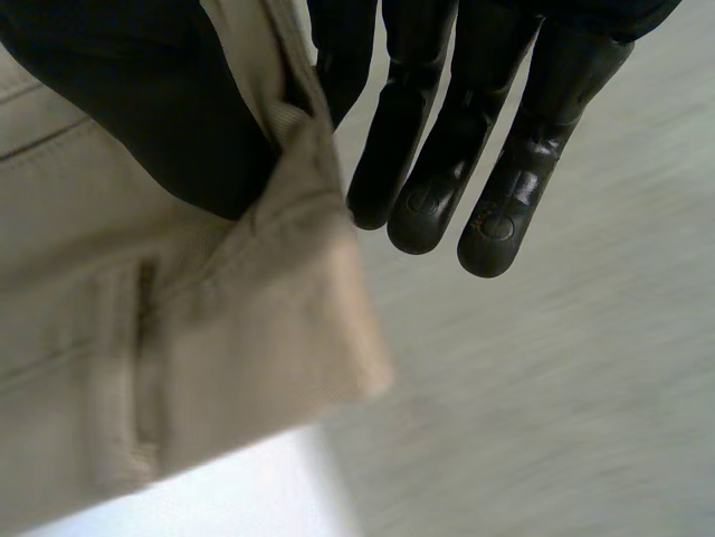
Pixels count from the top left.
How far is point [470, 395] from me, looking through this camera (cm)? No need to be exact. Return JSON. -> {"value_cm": 56}
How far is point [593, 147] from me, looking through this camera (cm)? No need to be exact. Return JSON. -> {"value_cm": 53}
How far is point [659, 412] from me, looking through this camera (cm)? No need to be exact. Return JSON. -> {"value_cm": 50}
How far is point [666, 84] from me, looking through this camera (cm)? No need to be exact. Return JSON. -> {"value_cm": 51}
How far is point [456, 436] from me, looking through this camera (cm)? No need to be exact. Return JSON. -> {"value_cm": 57}
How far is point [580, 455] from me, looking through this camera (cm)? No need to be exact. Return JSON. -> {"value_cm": 53}
